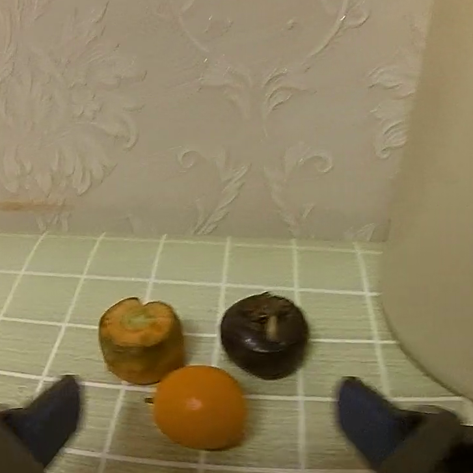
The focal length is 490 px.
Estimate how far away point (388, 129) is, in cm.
24.9
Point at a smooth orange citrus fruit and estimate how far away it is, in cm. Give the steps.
Pixel: (197, 406)
Opposite edges: (153, 407), (246, 407)
Span in pixels = 246 - 153 = 93 px
Physical span: about 3.3 cm
Depth = focal length * physical span / span in pixels = 490 * 3.3 / 93 = 17.4 cm
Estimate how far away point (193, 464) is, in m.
0.17
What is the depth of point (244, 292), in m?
0.25
